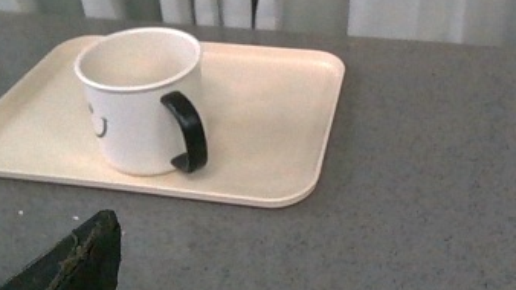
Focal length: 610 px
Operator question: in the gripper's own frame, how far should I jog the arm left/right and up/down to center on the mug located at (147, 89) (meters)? Go 0.134 m left and 0.143 m down.
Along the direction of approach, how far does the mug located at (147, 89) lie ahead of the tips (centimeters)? 30.0 cm ahead.
